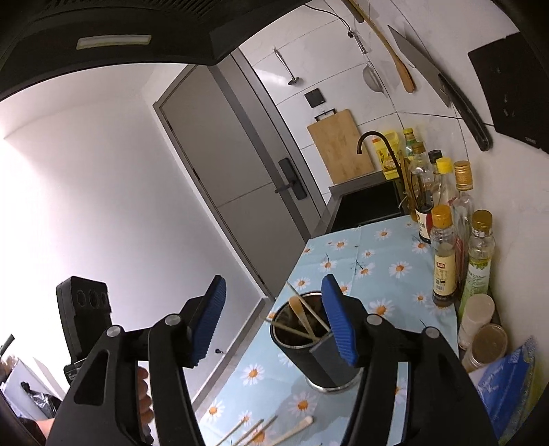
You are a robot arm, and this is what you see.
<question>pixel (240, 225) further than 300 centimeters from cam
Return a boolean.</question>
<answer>False</answer>
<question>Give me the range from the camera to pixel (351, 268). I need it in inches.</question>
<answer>21.6 inches.</answer>
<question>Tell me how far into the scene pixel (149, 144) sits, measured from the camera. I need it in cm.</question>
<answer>140.0 centimeters.</answer>
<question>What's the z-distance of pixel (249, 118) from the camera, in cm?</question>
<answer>118.3 centimeters.</answer>
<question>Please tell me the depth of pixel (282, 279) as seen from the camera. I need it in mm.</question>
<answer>1829 millimeters.</answer>
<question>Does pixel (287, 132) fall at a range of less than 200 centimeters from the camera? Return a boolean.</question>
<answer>True</answer>
